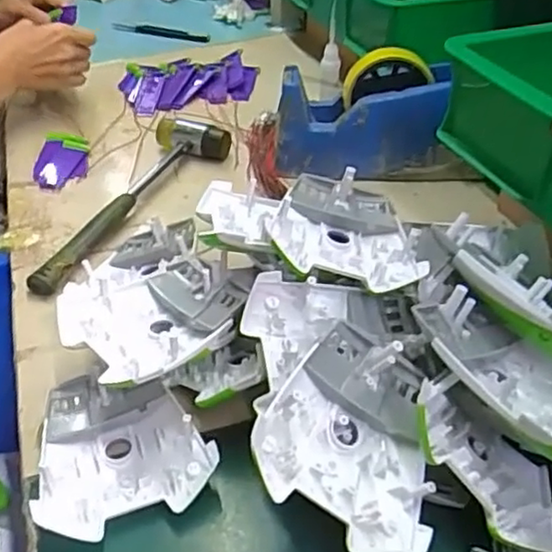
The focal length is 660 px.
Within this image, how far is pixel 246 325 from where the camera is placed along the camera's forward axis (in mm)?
398

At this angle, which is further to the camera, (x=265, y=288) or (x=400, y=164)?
(x=400, y=164)

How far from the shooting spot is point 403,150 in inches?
24.87

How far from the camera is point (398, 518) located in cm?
34.9

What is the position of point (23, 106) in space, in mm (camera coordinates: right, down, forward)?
(-311, -209, 787)

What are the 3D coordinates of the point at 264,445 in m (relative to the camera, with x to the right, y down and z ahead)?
(-0.006, 0.084, 0.332)

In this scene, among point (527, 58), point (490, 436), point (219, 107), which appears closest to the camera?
point (490, 436)

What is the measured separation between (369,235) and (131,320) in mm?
172

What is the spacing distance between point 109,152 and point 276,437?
0.45 metres

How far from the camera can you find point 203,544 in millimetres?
367

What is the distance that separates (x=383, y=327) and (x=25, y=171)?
1.482ft

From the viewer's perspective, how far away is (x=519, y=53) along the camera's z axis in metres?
0.51

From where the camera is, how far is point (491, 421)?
0.40 metres

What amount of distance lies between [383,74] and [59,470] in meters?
0.47

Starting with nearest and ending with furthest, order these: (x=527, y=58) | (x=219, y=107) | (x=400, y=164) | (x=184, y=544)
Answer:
(x=184, y=544) < (x=527, y=58) < (x=400, y=164) < (x=219, y=107)

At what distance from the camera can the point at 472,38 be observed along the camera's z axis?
19.25 inches

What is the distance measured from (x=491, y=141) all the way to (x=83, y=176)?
0.40 meters

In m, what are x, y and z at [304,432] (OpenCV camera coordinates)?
(0.015, 0.083, 0.355)

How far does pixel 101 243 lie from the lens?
564mm

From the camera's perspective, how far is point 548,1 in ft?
2.22

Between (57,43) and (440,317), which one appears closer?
(440,317)

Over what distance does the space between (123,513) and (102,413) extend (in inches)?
2.83
